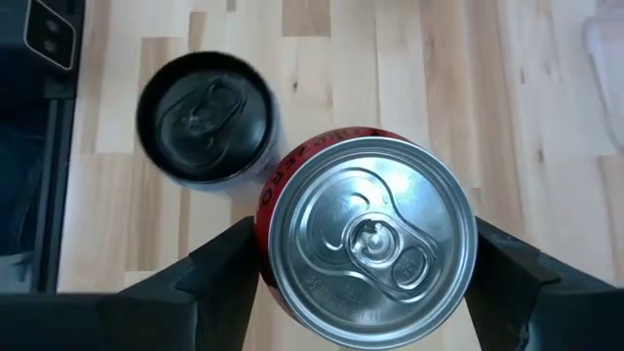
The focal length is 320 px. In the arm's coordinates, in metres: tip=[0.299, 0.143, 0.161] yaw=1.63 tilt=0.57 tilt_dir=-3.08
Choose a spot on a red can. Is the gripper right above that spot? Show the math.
Red can: pixel (366, 234)
Going straight down, the gripper lands at: (349, 231)
Offset right in the picture ≈ 0.002 m
Offset up in the picture ≈ -0.002 m
Picture right, in the arm's axes = (cos(yaw), sin(yaw)) = (cos(1.63), sin(1.63)) = (-0.059, 0.998)
Picture up, in the arm's axes = (-sin(yaw), cos(yaw)) = (-0.998, -0.059)
Move = offset right · picture right + offset up · picture up = 0.002 · (-0.059, 0.998) + (-0.002) · (-0.998, -0.059) = (0.002, 0.002) m
Target = tip + move = (0.299, 0.143) + (0.002, 0.002) = (0.301, 0.145) m
Length of the move = √(0.002² + 0.002²) = 0.003 m
Lined up (within 0.02 m)? 0.003 < 0.02, so yes
